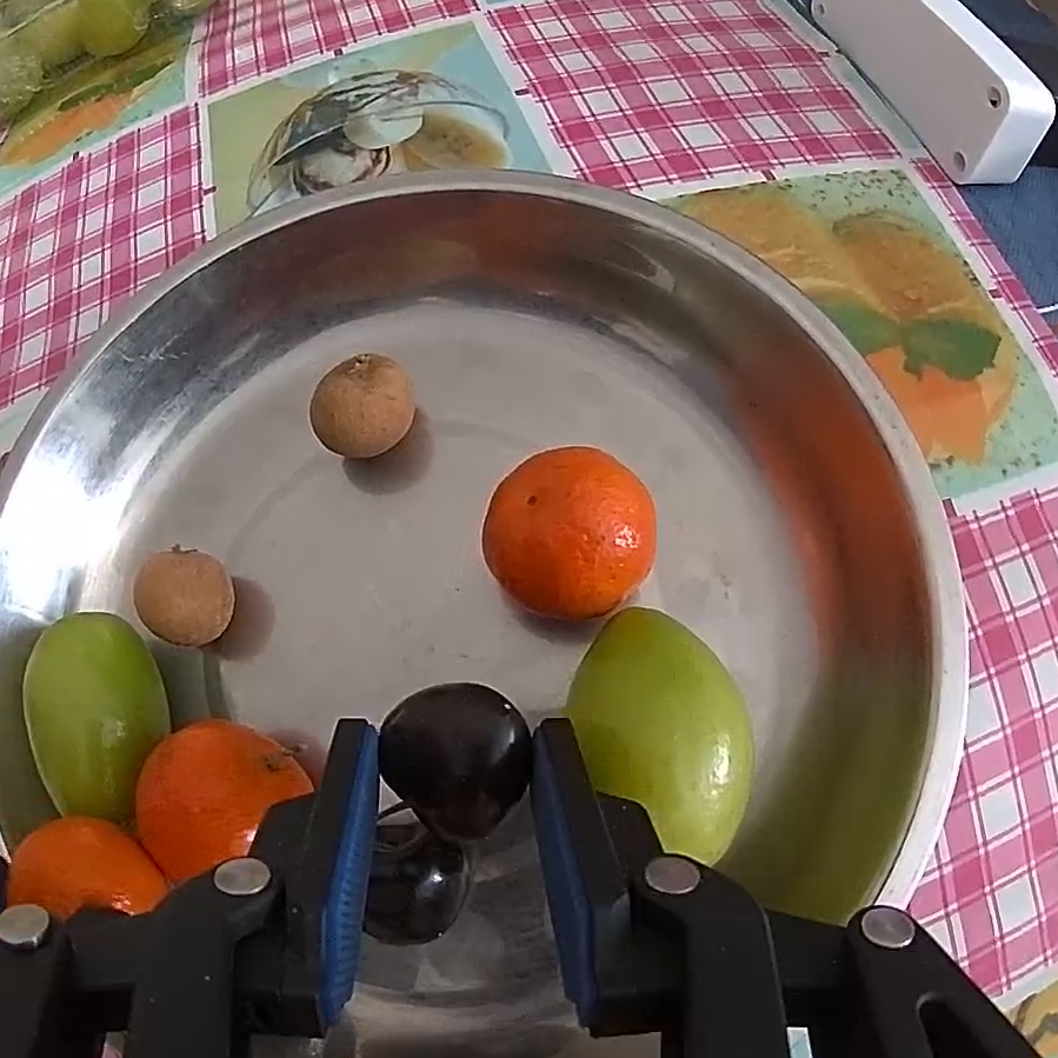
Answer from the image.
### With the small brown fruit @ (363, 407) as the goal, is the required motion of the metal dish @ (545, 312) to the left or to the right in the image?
Left.

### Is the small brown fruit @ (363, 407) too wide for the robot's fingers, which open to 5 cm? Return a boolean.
False

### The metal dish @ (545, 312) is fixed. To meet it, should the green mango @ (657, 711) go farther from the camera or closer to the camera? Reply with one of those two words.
Farther.

